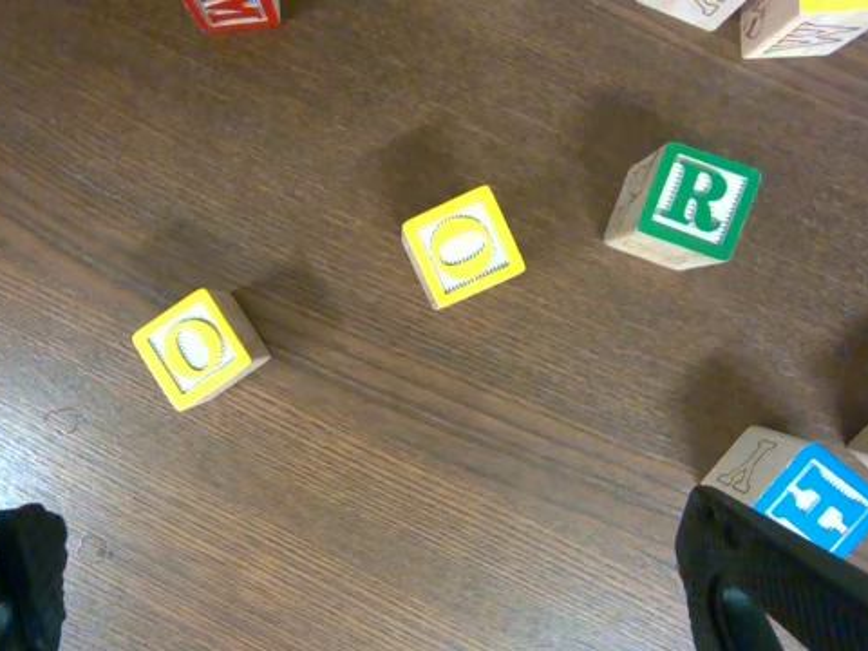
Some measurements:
The distance from the fingertips to the cube seen at 776,471 is 15.6cm.
